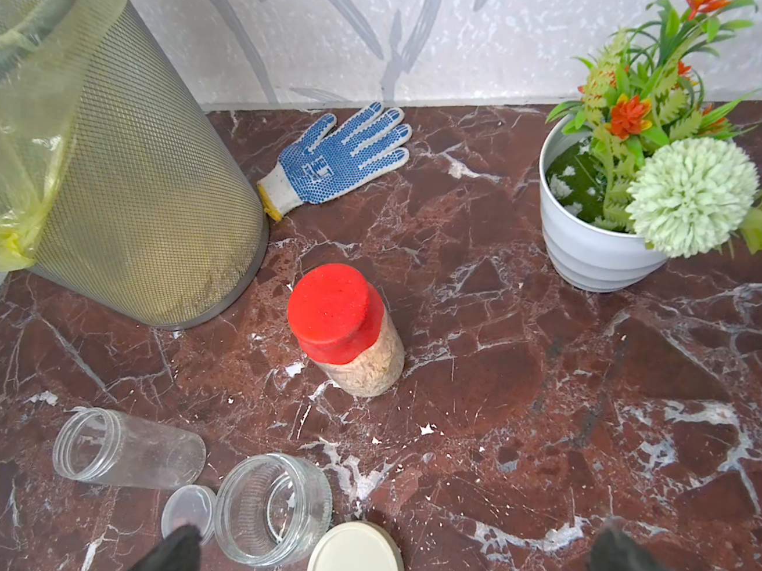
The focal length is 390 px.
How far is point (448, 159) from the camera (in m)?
0.489
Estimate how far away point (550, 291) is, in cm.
39.2
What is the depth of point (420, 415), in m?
0.375
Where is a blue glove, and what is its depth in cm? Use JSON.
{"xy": [339, 159], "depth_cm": 52.7}
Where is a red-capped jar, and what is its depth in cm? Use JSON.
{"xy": [348, 331], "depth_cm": 27.9}
